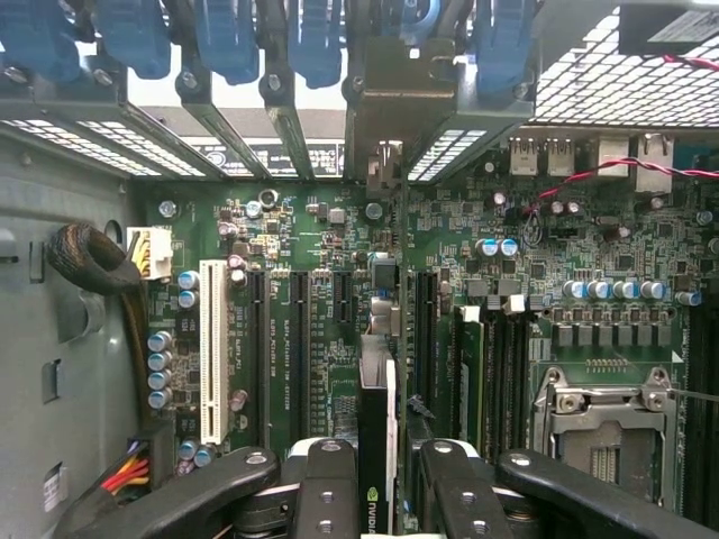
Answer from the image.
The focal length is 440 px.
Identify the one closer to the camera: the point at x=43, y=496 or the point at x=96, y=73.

the point at x=96, y=73

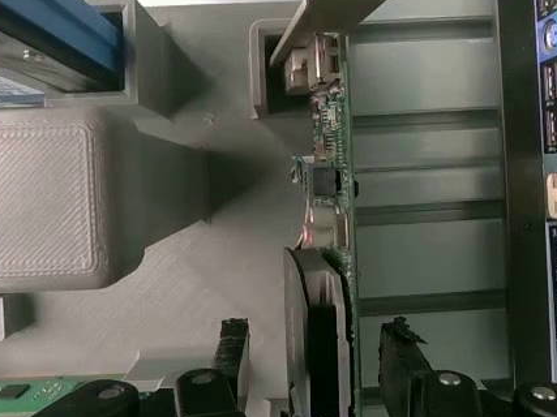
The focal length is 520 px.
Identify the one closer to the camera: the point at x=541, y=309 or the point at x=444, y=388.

the point at x=444, y=388

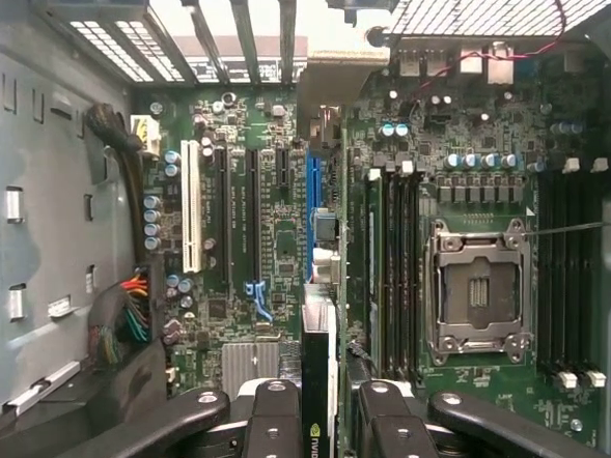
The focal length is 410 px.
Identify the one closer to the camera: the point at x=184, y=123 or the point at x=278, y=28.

the point at x=278, y=28

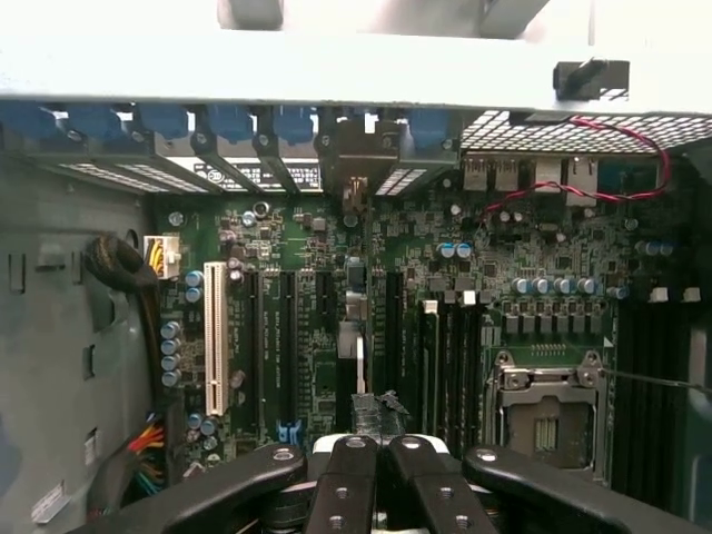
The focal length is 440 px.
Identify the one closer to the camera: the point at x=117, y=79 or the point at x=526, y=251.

the point at x=117, y=79

